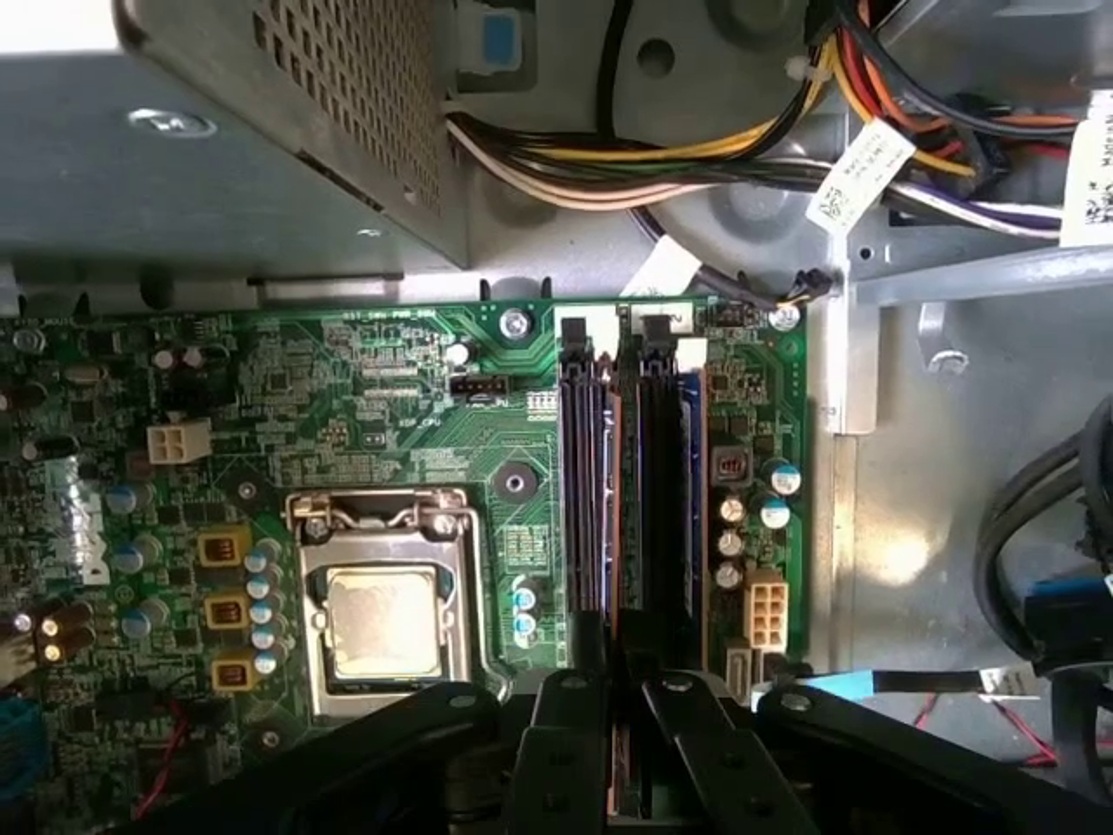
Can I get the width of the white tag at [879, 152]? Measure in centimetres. 1.2 cm.
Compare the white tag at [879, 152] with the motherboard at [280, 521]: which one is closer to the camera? The white tag.
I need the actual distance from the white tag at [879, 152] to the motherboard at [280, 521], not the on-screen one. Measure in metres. 0.178 m.
